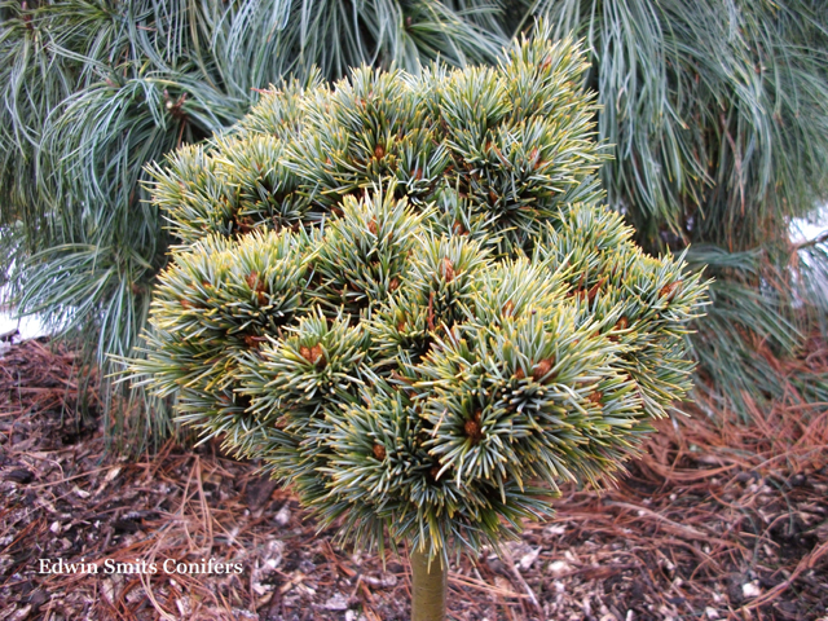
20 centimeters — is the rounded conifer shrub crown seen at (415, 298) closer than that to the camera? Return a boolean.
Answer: false
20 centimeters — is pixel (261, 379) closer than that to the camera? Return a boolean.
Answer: false
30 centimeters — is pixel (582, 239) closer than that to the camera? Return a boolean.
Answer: false
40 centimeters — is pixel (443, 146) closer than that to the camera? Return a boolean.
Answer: false
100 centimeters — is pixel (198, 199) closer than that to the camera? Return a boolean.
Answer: true
